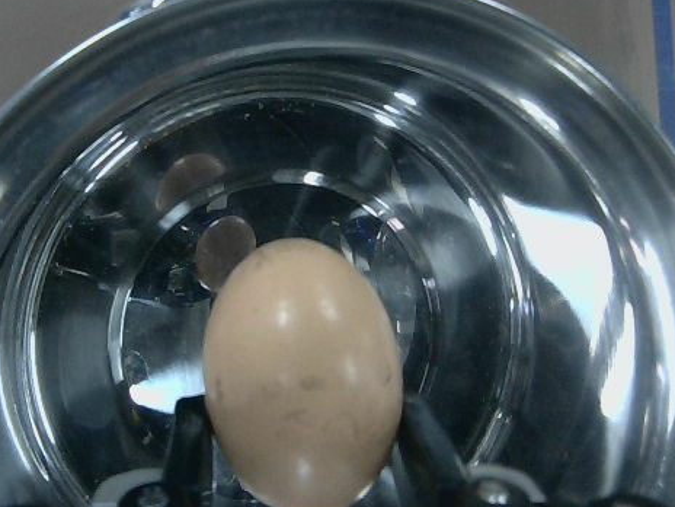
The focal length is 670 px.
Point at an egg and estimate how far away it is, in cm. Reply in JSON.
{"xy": [300, 353], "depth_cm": 14.1}
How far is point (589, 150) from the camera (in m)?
0.198
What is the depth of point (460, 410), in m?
0.265
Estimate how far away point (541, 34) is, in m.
0.181
